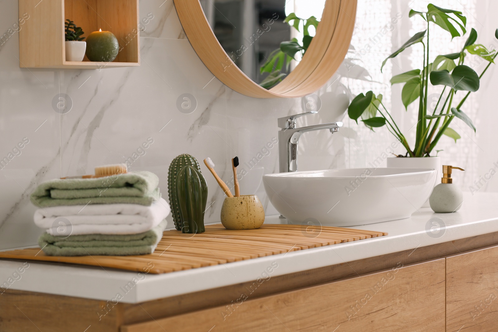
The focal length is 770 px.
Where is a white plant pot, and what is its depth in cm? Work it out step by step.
Position in the image: (418, 165)
Opposite edges: (388, 157), (442, 175)
Size in pixels = √((442 - 388)² + (175 - 157)²) = 57 px
True size ≈ 18.0 cm
Depth = focal length · true size / size in pixels = 770 · 18.0 / 57 = 243.2 cm
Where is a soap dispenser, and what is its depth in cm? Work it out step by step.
Position in the image: (447, 194)
Opposite edges: (443, 212), (450, 166)
Size in pixels = √((450 - 443)² + (212 - 166)²) = 47 px
True size ≈ 13.8 cm
Depth = focal length · true size / size in pixels = 770 · 13.8 / 47 = 226.1 cm
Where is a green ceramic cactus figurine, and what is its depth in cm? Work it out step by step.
Position in the image: (173, 184)
Opposite edges: (175, 226), (184, 154)
Size in pixels = √((184 - 175)² + (226 - 154)²) = 73 px
True size ≈ 18.3 cm
Depth = focal length · true size / size in pixels = 770 · 18.3 / 73 = 193.0 cm
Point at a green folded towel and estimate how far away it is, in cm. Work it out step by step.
Position in the image: (98, 190)
Opposite edges: (32, 194), (156, 186)
Size in pixels = √((156 - 32)² + (194 - 186)²) = 124 px
True size ≈ 26.0 cm
Depth = focal length · true size / size in pixels = 770 · 26.0 / 124 = 161.5 cm
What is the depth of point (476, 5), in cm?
328.5
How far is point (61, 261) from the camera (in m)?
1.59
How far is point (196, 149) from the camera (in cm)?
212.5
